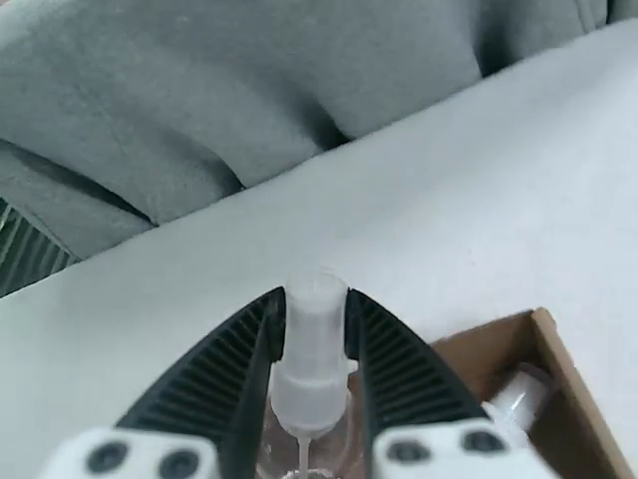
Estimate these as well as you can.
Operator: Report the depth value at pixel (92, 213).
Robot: 39.8 centimeters
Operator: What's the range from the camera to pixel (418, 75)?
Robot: 31.0 centimeters
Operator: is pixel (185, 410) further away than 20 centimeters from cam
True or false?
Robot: False
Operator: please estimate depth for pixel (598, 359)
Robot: 19.6 centimeters
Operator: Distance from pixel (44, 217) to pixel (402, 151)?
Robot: 30.5 centimeters
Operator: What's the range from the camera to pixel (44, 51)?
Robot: 25.9 centimeters
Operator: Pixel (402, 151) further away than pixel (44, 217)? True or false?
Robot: False
